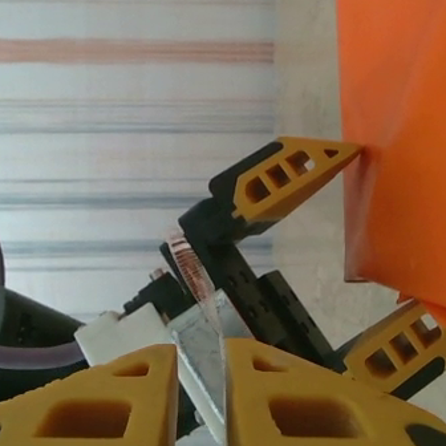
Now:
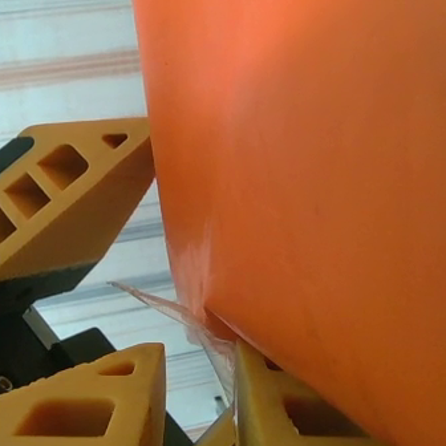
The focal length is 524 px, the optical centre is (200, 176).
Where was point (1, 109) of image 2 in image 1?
[122, 80]
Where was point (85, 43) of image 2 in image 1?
[201, 31]
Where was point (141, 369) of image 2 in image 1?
on the gripper
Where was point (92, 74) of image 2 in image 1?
[203, 60]
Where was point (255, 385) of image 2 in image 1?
on the gripper
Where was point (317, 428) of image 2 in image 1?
on the gripper
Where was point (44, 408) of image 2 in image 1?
on the gripper
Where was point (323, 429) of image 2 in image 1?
on the gripper
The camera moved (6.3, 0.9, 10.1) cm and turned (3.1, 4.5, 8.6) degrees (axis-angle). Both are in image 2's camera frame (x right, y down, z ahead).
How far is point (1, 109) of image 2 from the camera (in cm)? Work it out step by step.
In image 1: (122, 80)
Lens distortion: small
Without the rotation = (122, 80) rotated by (-3.1, -4.5, -8.6) degrees = (69, 124)
Shift in x = 69 - 1 = 68 px
Pixels from centre = 69 - 200 = -131 px
Depth = (focal length · move right - pixels from centre · move ahead) / shift = (524 · 6.3 - (-131) · 10.1) / 68 = (3301.2 - (-1323.1)) / 68 = 4624.3 / 68 = 68.0 cm
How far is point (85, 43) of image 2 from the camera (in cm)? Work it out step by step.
In image 1: (201, 31)
Lens distortion: small
Without the rotation = (201, 31) rotated by (-3.1, -4.5, -8.6) degrees = (141, 65)
Shift in x = 141 - 85 = 56 px
Pixels from centre = 141 - 200 = -59 px
Depth = (focal length · move right - pixels from centre · move ahead) / shift = (524 · 6.3 - (-59) · 10.1) / 56 = (3301.2 - (-595.9)) / 56 = 3897.1 / 56 = 69.6 cm
